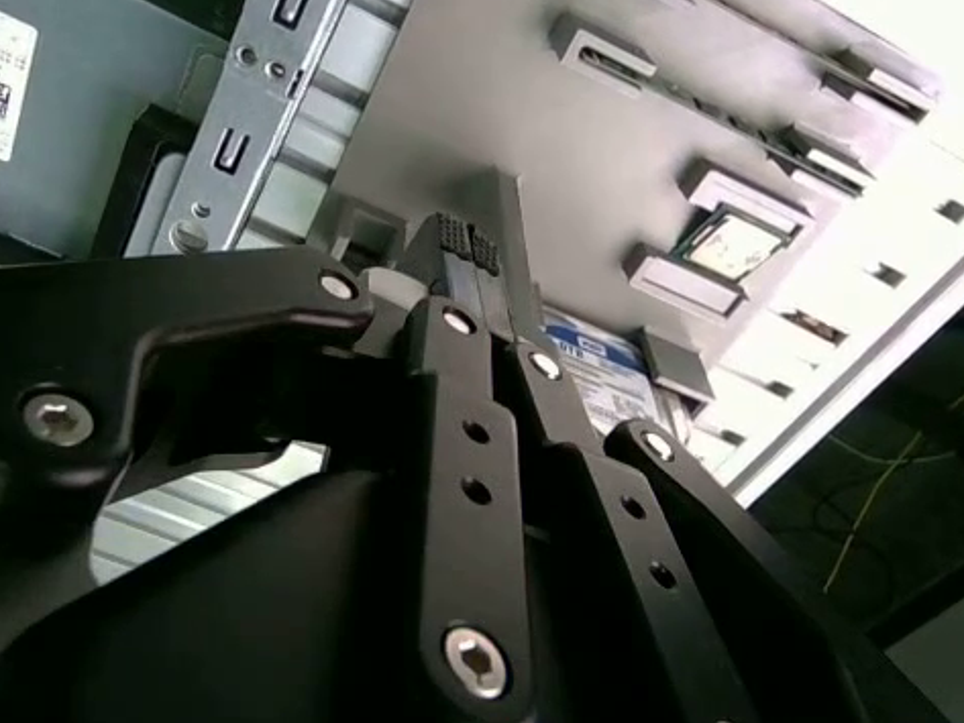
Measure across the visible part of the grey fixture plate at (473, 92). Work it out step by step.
Actual size: about 21.3 cm
Opposite edges: (412, 6), (824, 225)
Size in the image = sqrt((824 - 412)^2 + (225 - 6)^2) = 467 px
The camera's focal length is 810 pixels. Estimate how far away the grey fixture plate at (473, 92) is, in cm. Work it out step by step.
Distance = focal length * actual size / size in the image = 810 * 21.3 / 467 = 36.9 cm
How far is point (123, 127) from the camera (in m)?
0.201
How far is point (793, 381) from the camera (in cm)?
42.9
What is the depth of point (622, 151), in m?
0.356
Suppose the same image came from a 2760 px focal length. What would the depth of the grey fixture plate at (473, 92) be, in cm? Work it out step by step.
Distance = focal length * actual size / size in the image = 2760 * 21.3 / 467 = 125.9 cm
